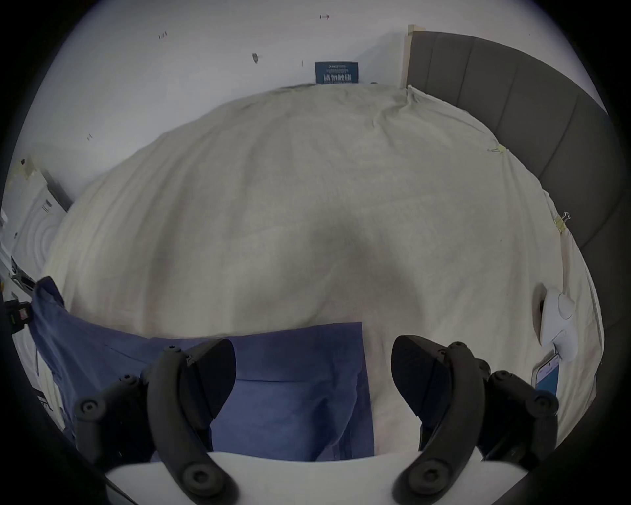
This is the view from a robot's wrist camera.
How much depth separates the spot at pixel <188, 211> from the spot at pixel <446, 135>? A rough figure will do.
around 5 cm

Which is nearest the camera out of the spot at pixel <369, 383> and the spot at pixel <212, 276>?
the spot at pixel <369, 383>

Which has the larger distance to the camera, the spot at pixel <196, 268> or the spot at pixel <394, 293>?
the spot at pixel <196, 268>

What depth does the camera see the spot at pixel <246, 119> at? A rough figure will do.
around 34 cm

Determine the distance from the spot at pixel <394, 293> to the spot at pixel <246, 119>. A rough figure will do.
around 46 cm

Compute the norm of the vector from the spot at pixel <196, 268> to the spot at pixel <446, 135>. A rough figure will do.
around 44 cm

